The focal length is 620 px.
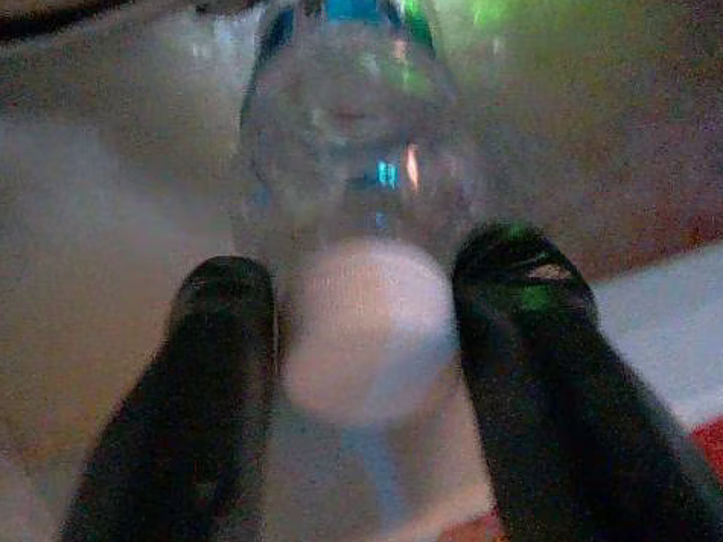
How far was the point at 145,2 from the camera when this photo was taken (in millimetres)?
253

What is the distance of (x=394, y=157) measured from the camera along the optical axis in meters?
0.120

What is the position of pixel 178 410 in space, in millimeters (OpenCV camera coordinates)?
(-19, 14, 63)

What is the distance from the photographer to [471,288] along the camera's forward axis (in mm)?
93

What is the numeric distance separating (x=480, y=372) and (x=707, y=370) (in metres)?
0.084

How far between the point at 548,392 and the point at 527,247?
3.4 centimetres

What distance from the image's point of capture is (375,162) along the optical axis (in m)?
0.119

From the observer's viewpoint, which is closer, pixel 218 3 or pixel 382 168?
pixel 382 168

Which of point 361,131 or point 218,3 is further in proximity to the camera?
point 218,3

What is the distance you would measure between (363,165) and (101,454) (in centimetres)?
7.4

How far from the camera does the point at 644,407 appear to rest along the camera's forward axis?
64 millimetres

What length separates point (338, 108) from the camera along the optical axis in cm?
13.1

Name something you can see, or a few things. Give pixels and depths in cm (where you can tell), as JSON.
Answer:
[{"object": "white cap", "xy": [369, 329], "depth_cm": 8.9}, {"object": "clear water bottle", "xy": [353, 146]}]

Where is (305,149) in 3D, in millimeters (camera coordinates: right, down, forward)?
(-12, -25, 127)

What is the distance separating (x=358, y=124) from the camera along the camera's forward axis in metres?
0.128

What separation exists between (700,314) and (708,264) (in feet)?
0.057

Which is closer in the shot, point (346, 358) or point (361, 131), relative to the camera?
point (346, 358)

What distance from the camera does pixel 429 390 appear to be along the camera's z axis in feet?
0.306
